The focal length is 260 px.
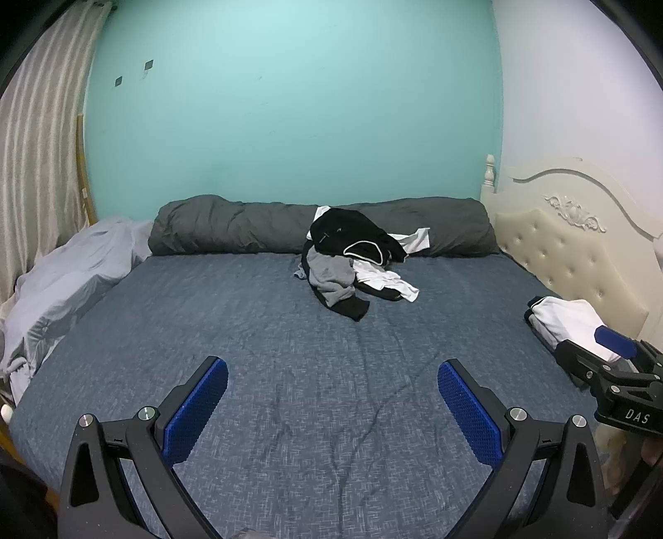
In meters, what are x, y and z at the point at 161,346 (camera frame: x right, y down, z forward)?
(-0.477, 0.179, 0.585)

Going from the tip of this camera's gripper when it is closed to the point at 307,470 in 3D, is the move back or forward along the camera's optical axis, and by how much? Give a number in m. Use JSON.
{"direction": "forward", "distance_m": 0.234}

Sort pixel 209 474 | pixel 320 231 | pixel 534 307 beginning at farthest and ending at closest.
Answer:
1. pixel 320 231
2. pixel 534 307
3. pixel 209 474

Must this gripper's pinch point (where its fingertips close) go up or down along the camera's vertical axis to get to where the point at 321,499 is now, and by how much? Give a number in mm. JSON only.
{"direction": "down", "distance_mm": 326}

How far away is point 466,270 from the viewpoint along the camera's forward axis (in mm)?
1091

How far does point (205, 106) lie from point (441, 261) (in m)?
1.557

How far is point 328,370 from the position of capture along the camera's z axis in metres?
0.592

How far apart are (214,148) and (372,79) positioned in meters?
0.974

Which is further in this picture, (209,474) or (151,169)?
(151,169)

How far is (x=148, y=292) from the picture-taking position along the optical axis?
0.814 meters

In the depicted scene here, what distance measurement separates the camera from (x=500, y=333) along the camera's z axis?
70.2 cm

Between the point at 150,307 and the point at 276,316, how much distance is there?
0.475 metres

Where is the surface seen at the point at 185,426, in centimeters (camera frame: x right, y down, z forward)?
(-5.1, 5.0, 6.9)

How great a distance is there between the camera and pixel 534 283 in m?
0.940

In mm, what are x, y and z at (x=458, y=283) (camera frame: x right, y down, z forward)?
(536, 4, 989)

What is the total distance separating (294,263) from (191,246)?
0.520m

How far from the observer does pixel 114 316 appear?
653 mm

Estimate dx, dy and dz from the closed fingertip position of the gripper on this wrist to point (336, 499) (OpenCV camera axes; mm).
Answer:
(8, 326, 181)

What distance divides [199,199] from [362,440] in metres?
1.267

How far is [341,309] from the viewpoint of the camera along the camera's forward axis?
2.660ft

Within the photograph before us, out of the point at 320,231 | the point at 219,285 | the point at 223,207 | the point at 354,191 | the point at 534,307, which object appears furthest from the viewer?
the point at 354,191

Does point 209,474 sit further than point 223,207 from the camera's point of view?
No

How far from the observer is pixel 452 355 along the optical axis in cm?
63.6

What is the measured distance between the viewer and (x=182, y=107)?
1.042 metres

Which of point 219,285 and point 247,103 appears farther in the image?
point 247,103

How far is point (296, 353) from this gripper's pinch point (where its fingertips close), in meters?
0.532

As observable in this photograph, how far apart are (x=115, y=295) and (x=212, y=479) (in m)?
0.853
